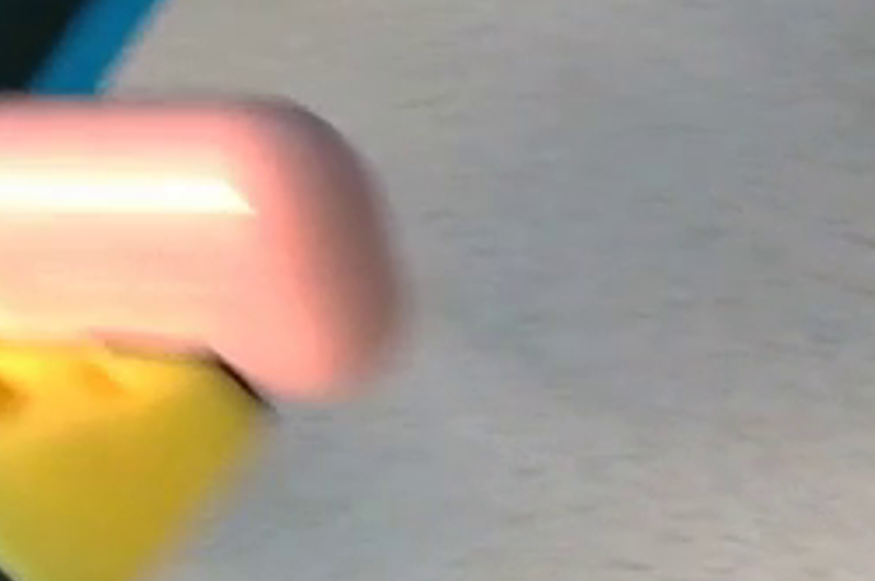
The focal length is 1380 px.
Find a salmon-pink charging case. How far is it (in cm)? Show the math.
Position in the image: (180, 229)
Opposite edges: (149, 343), (152, 101)
Apparent span = sqrt((152 - 149)**2 + (343 - 101)**2) = 242 px
Real span ~ 3.0 cm
Depth = focal length * real span / apparent span = 1380 * 3.0 / 242 = 17.1 cm
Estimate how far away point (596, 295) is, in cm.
49.8
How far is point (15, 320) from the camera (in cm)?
17.2
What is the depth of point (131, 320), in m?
0.169
